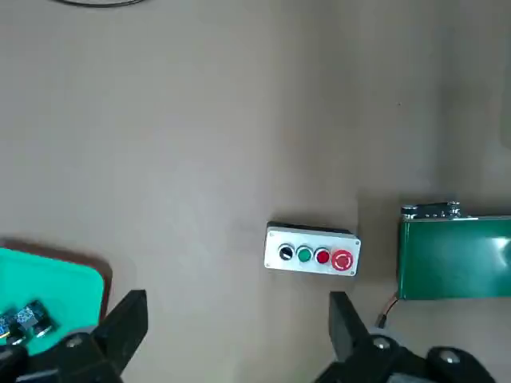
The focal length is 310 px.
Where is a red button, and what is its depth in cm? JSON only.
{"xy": [341, 258], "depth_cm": 54.5}
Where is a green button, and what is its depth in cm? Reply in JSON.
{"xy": [304, 253], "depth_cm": 55.3}
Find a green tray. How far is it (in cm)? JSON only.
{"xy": [69, 289], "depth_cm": 62.3}
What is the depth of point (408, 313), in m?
0.655
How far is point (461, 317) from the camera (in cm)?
65.8
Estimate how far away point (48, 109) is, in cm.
58.5
